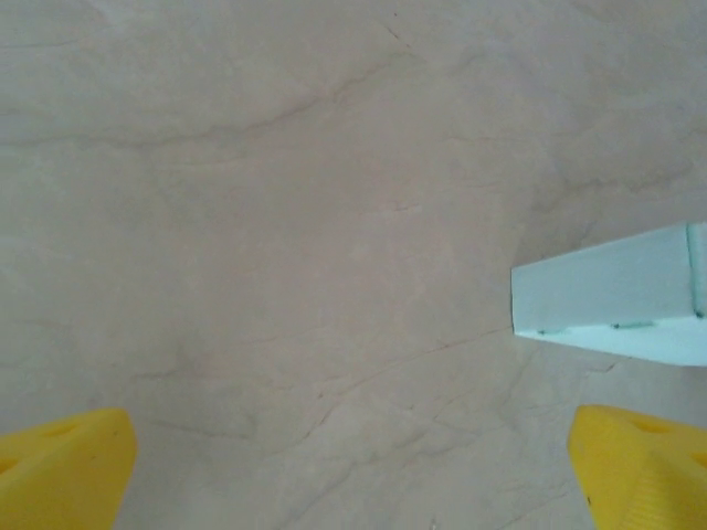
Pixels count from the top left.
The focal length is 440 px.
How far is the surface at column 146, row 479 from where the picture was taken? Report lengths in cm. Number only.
17.5
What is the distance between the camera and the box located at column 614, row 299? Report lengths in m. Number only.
0.201
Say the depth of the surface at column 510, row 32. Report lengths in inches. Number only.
12.2
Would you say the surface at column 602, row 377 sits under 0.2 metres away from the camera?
Nope.
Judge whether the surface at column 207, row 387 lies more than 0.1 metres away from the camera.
Yep.
